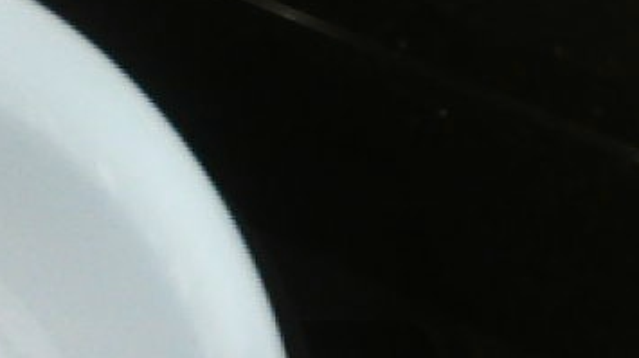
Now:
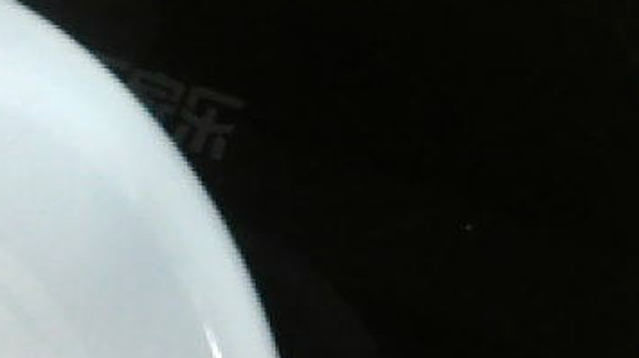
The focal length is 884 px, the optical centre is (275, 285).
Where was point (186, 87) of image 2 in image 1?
out of view
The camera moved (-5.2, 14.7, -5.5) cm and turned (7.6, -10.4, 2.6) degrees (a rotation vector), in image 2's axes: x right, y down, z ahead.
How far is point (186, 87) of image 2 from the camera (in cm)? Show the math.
Match in image 1: out of view, so can't triangulate
Depth ~ 20.2 cm
